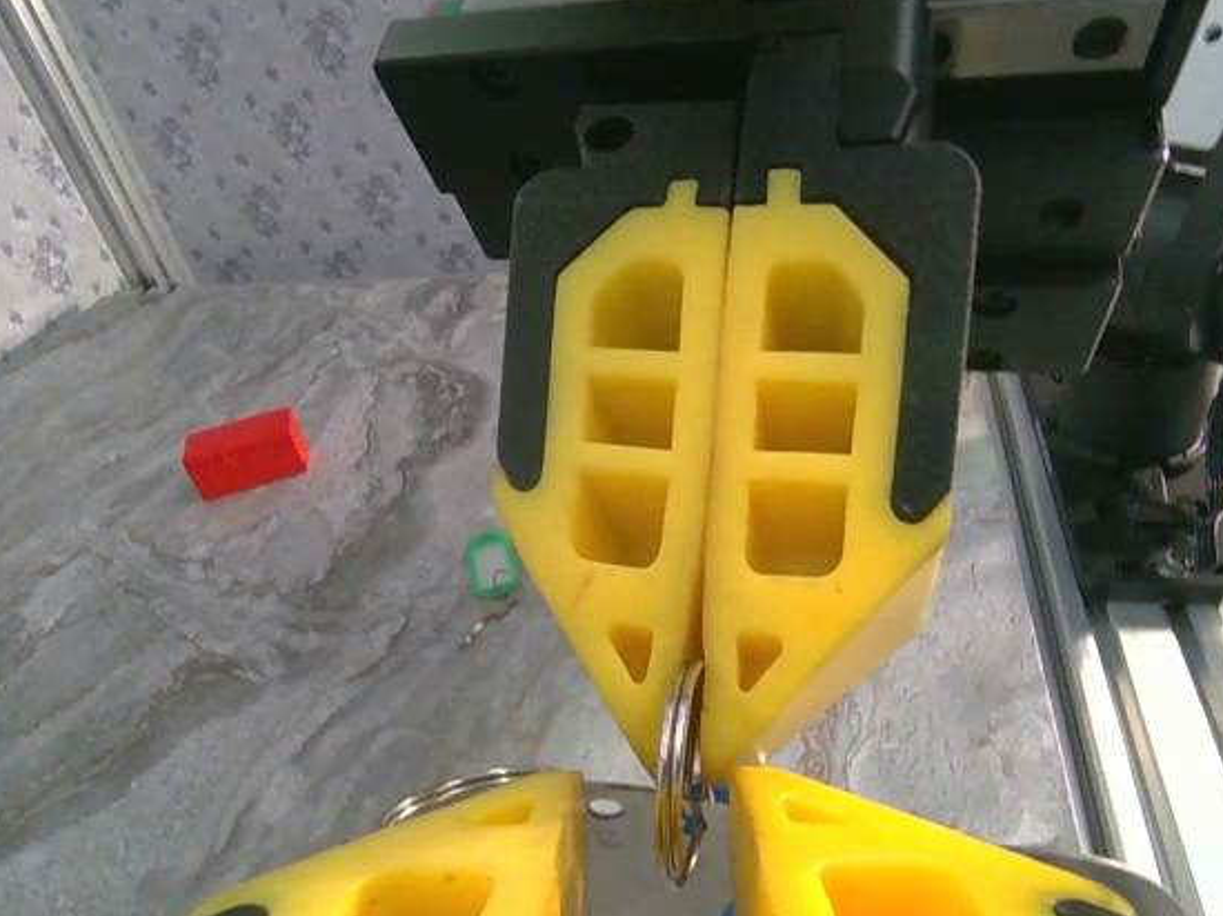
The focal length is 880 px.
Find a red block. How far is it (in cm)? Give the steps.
Pixel: (247, 450)
Opposite edges: (188, 470), (306, 437)
Size in the image = √((306 - 188)² + (470 - 437)²) = 123 px
Physical size ≈ 6.5 cm
Depth = focal length · physical size / size in the image = 880 · 6.5 / 123 = 46.5 cm
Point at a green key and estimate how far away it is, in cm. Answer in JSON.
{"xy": [492, 568], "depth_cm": 41.4}
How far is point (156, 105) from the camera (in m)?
0.738
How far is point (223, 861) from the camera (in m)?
0.314
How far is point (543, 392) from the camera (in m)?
0.099
